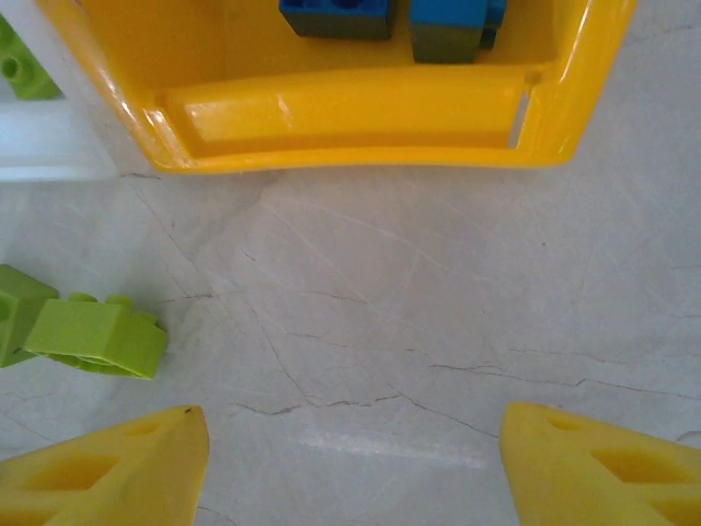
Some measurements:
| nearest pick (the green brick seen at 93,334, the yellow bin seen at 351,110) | the yellow bin |
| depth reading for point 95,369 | 16.8 cm |
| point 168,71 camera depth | 11.9 cm |
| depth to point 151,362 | 16.5 cm |
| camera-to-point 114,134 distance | 11.9 cm |
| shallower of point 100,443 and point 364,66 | point 100,443 |
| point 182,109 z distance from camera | 11.3 cm |
